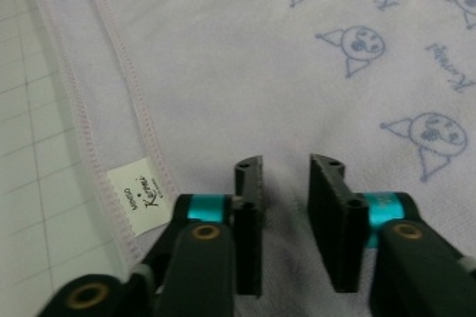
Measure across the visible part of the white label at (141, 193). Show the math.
Actual size ≈ 1.5 cm
Opposite edges: (122, 203), (158, 186)
Size in the image = √((158 - 122)² + (203 - 186)²) = 40 px
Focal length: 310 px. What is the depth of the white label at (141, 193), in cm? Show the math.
Distance = focal length × actual size / size in the image = 310 × 1.5 / 40 = 11.6 cm
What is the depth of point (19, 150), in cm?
13.4
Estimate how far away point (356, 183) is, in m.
0.11
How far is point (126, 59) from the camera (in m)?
0.16
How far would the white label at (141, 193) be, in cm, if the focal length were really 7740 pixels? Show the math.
Distance = focal length × actual size / size in the image = 7740 × 1.5 / 40 = 290.2 cm
